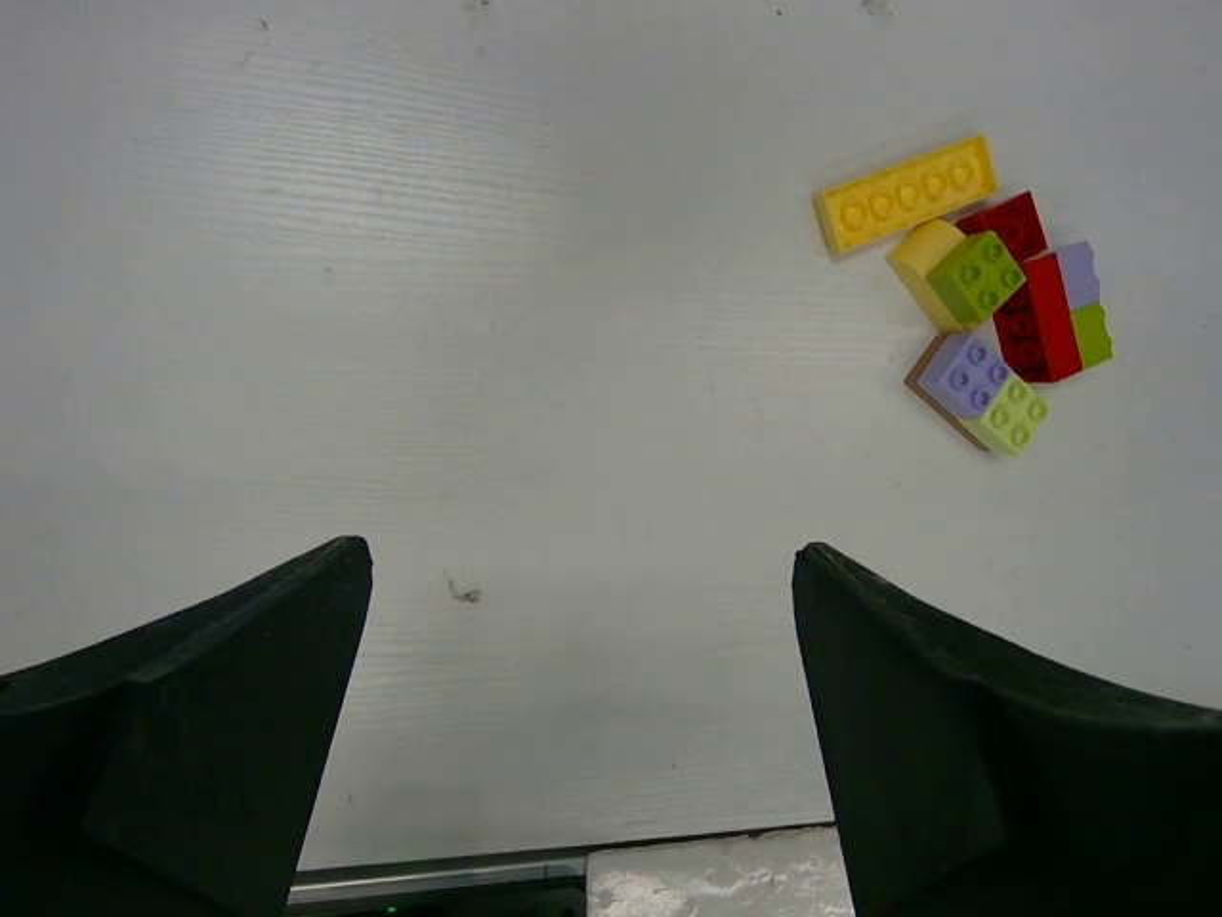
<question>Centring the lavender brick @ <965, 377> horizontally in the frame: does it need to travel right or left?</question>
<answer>Left.</answer>
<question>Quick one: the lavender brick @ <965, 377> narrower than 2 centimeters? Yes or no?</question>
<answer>No.</answer>
